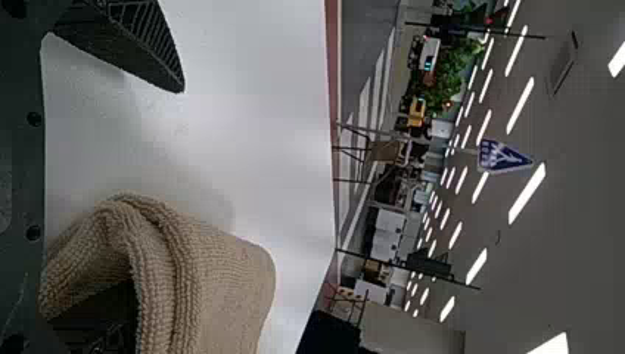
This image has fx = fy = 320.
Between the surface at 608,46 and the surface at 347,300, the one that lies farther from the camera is the surface at 347,300.
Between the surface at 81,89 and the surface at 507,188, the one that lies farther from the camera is the surface at 507,188.
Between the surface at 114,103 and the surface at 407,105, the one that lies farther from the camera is the surface at 407,105.
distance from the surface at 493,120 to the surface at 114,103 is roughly 8.56 m
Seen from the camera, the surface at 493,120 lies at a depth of 7.43 m.
